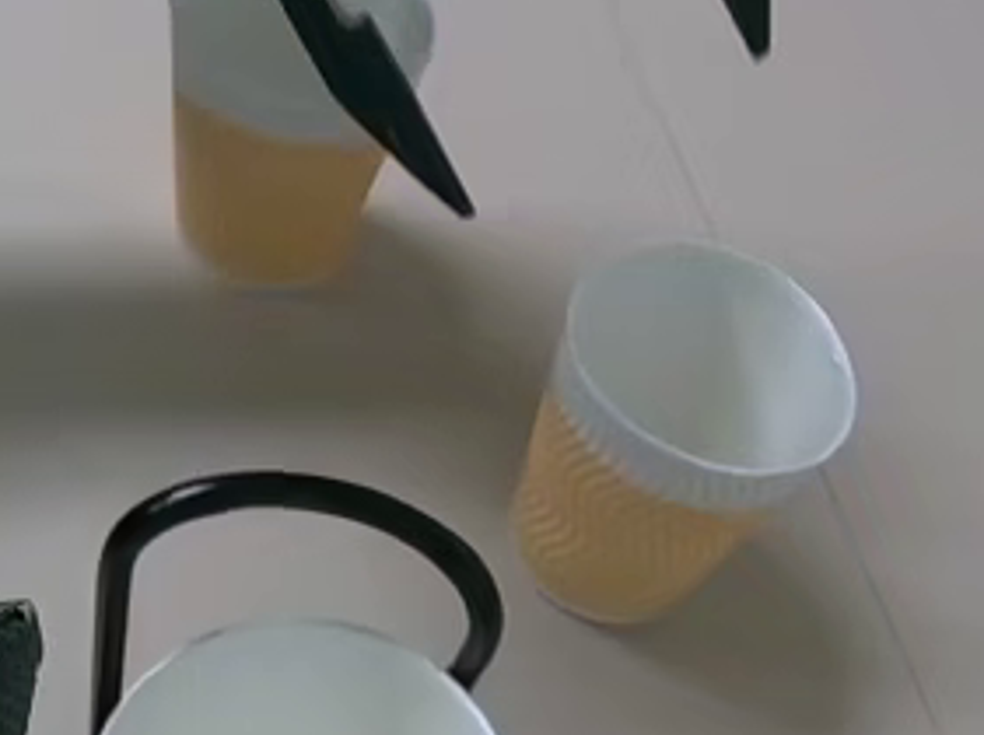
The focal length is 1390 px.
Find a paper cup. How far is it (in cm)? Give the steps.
Pixel: (702, 379)
Opposite edges: (523, 548), (794, 284)
Apparent size = √((794 − 523)² + (548 − 284)²) = 378 px
Physical size ≈ 9.6 cm
Distance = focal length × physical size ÷ apparent size = 1390 × 9.6 ÷ 378 = 35.3 cm
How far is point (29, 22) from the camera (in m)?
0.456
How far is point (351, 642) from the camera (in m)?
0.250
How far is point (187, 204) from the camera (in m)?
0.403
